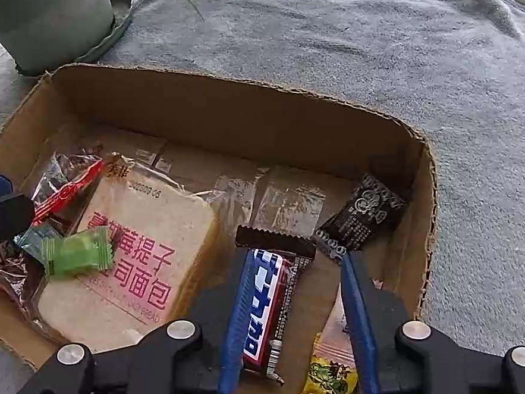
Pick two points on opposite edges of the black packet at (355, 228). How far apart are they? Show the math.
Actual size ≈ 5.0 cm
Opposite edges: (330, 257), (390, 190)
Apparent size = √((390 − 330)² + (257 − 190)²) = 90 px
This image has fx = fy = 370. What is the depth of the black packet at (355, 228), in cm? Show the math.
Depth = focal length × actual size / apparent size = 370 × 5.0 / 90 = 20.6 cm
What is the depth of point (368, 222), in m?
0.20
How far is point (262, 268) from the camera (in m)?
0.17
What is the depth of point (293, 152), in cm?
21.6
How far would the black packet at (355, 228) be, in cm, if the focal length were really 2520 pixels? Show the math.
Depth = focal length × actual size / apparent size = 2520 × 5.0 / 90 = 140.0 cm
